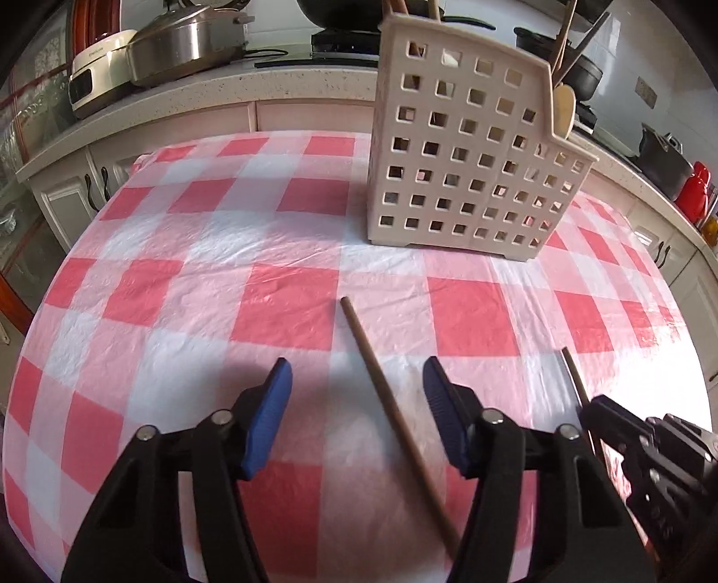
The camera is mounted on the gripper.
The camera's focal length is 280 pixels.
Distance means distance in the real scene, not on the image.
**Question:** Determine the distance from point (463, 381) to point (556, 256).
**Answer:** I'd say 17.3 cm.

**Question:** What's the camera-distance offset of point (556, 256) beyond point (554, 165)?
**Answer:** by 8.6 cm

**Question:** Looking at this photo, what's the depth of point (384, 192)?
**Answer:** Close to 15.6 cm.

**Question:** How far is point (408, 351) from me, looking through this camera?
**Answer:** It's about 14.3 cm away.

